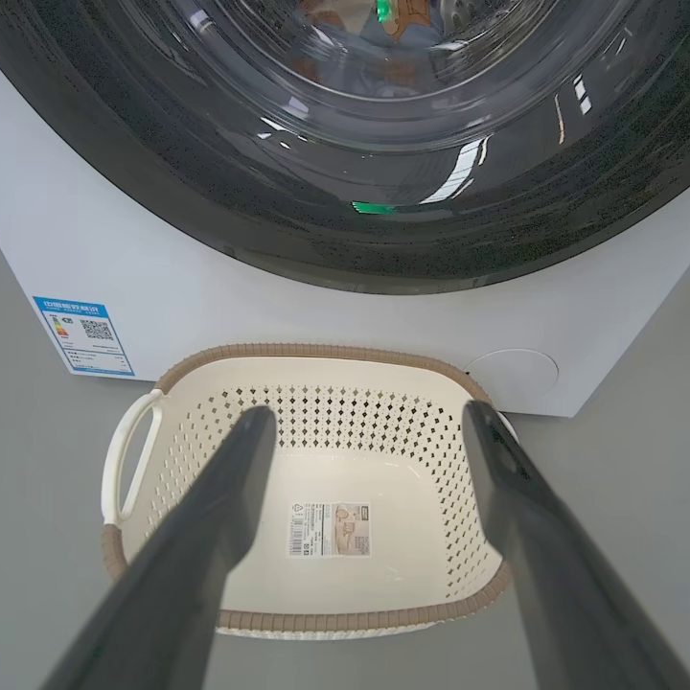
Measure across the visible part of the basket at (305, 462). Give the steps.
Physical span ≈ 22.5 cm
Endpoints: (305, 346), (305, 639)
Apparent span = 639 − 346 = 293 px
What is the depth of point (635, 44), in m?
0.251
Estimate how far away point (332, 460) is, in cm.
48.8
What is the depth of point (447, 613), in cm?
29.3
